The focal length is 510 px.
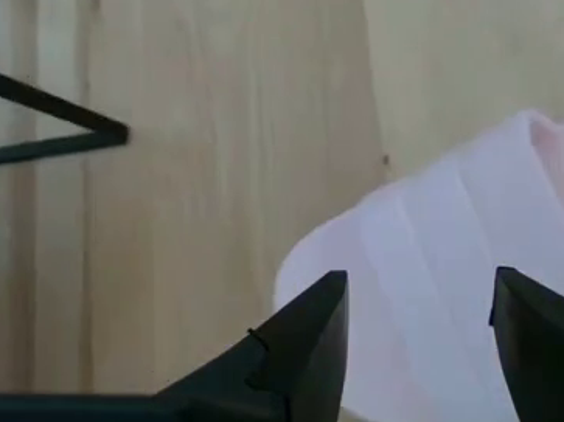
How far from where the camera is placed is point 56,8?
37.7 cm

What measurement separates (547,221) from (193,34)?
23.5cm

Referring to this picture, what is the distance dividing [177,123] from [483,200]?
0.657 ft

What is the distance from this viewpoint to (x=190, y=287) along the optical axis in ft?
0.927

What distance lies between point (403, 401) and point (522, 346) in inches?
3.81

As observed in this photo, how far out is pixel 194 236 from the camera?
28.5 cm

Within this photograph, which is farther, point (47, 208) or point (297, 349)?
point (47, 208)

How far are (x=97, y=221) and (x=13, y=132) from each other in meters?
0.109

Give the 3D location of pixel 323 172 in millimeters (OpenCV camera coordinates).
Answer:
(21, -19, 248)

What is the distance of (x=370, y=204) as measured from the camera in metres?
0.178

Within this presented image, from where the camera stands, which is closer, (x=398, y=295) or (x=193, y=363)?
(x=398, y=295)

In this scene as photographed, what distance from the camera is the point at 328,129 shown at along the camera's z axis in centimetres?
25.0

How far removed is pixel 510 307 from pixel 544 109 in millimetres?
142

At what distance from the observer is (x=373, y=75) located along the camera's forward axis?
0.789 ft

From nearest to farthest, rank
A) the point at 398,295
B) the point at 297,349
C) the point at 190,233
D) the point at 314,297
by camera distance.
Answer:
the point at 297,349 < the point at 314,297 < the point at 398,295 < the point at 190,233

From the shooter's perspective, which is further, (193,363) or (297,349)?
(193,363)

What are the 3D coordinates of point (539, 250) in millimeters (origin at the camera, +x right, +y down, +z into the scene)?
(79, 12, 143)

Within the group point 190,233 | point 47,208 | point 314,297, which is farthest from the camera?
point 47,208

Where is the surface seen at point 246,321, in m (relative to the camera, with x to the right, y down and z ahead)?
(-0.017, 0.056, 0.261)

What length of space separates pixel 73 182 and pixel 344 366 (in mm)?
289

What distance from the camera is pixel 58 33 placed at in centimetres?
37.2

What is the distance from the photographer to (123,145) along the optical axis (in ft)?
1.062

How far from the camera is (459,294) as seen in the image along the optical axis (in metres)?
0.153
